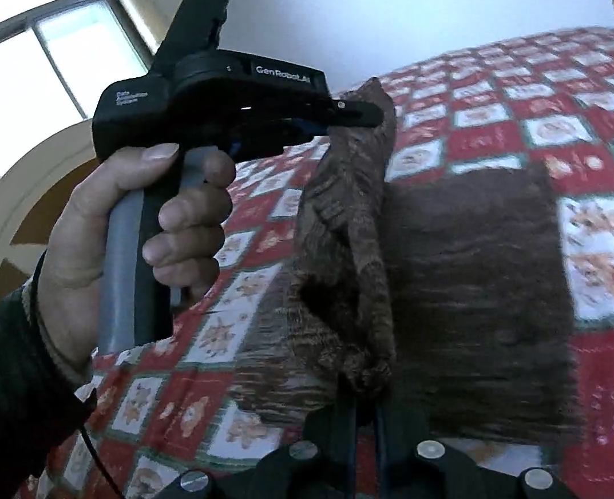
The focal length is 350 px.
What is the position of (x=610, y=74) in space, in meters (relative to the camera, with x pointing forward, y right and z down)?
(0.381, 0.499, -0.331)

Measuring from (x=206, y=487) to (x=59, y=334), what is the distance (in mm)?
142

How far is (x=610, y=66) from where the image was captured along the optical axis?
0.406m

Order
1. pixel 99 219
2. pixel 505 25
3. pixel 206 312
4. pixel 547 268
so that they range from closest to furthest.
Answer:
pixel 99 219 < pixel 547 268 < pixel 206 312 < pixel 505 25

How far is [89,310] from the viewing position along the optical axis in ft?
0.508

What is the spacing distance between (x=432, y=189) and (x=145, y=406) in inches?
14.77

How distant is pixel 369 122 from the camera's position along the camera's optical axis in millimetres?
214

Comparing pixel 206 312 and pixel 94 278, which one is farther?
pixel 206 312

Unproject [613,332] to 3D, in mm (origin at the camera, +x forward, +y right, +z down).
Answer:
(138, 170, 42)

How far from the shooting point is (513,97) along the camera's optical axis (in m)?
0.452

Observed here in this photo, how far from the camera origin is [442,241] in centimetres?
26.2

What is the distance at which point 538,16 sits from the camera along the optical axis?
4.382ft

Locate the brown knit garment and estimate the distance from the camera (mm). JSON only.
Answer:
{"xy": [471, 296], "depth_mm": 209}

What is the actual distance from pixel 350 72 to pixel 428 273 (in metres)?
1.986

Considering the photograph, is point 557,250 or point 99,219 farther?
point 557,250

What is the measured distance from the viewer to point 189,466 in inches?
9.10

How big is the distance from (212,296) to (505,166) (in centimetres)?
37.2

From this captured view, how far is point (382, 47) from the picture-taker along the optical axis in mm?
1771
